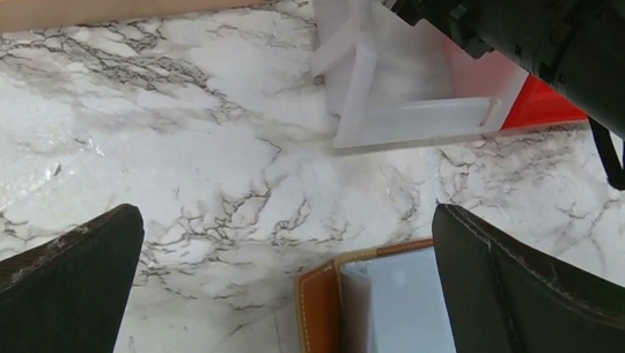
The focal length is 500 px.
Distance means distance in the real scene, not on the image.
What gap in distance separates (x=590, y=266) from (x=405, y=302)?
173 millimetres

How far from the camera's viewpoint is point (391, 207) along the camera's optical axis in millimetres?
340

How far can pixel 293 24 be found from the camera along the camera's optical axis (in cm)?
33.0

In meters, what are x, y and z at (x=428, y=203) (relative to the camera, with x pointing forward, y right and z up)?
(0.350, 0.081, -0.018)

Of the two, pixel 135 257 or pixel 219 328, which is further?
pixel 219 328

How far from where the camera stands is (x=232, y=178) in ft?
1.003

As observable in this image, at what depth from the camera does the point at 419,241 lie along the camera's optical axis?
34.1cm

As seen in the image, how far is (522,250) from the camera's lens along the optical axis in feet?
0.347

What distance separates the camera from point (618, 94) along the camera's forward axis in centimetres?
18.0

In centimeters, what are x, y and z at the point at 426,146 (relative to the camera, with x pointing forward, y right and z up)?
(35.3, 8.0, 2.1)

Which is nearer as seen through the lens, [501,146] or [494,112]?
[494,112]

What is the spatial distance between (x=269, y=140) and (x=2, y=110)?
0.149m

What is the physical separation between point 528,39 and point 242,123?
0.173m

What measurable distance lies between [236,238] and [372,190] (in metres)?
0.096

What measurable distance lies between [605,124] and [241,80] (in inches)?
8.04

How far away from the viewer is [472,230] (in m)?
0.119

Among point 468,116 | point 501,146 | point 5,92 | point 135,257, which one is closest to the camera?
point 135,257

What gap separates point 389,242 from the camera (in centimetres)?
33.7

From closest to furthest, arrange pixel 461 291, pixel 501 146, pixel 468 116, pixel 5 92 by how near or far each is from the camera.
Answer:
1. pixel 461 291
2. pixel 5 92
3. pixel 468 116
4. pixel 501 146

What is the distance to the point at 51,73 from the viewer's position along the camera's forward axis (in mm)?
278

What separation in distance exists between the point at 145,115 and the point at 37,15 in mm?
76

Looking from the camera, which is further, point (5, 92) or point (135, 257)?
point (5, 92)

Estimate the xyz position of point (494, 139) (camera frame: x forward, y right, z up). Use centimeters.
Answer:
(37.5, 13.7, 2.8)
